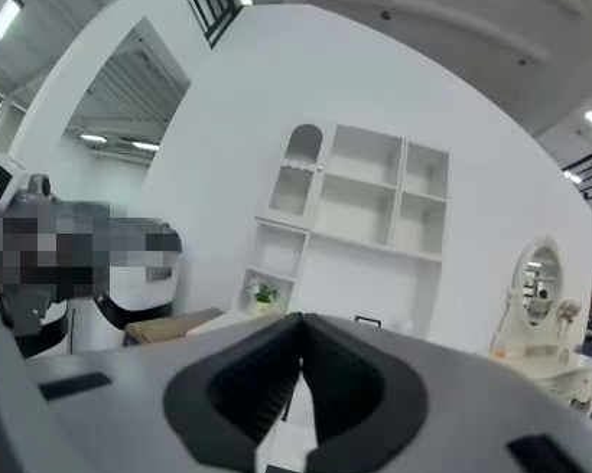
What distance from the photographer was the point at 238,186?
1419 millimetres

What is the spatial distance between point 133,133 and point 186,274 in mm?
3772

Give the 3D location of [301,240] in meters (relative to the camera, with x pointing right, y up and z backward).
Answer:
(0.030, -0.023, -1.325)

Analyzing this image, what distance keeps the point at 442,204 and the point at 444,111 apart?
0.903 m

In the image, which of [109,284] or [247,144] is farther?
[247,144]

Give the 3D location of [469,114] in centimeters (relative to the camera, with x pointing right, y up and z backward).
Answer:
(141.4, 94.9, -129.0)

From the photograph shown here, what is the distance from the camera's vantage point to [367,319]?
122.9 centimetres

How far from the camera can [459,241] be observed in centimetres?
120.9

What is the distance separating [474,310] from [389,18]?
5316 mm

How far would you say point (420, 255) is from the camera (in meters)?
1.008

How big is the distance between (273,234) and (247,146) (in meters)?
0.663

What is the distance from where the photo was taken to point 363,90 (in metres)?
1.400

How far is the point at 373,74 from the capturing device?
1.413m

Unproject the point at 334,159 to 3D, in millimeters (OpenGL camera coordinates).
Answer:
(252, 507, -1359)

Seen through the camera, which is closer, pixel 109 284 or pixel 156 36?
pixel 109 284

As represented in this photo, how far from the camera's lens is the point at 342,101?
1.404 m

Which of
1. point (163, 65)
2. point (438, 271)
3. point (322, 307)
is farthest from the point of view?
point (163, 65)

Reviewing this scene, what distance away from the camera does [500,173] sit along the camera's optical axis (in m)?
1.215

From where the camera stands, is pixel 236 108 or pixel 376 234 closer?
pixel 376 234

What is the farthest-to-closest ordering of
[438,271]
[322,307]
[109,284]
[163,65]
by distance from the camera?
[163,65] → [322,307] → [438,271] → [109,284]

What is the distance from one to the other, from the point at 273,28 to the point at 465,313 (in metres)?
2.965

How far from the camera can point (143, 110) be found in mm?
2717

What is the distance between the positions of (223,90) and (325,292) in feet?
5.829
